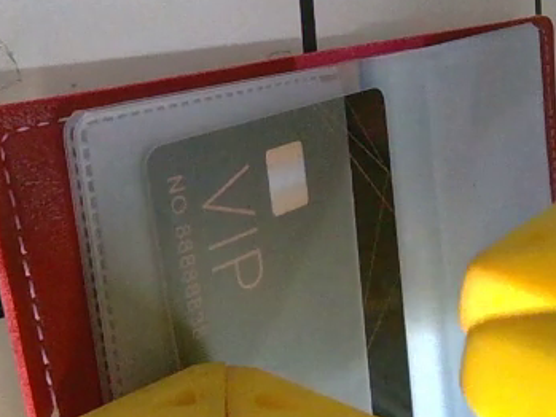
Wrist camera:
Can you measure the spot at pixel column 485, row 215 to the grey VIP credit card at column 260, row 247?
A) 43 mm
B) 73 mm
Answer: B) 73 mm
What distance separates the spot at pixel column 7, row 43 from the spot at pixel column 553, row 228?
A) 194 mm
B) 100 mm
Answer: B) 100 mm
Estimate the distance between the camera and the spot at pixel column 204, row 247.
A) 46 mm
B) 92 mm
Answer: B) 92 mm
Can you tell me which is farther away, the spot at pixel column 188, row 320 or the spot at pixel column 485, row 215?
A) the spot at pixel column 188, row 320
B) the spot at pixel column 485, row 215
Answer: B) the spot at pixel column 485, row 215
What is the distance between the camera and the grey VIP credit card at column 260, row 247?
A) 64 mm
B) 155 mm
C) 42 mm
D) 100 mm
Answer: D) 100 mm
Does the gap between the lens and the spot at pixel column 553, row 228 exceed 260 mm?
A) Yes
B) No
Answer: B) No
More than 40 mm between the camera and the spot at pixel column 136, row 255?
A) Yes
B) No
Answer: A) Yes
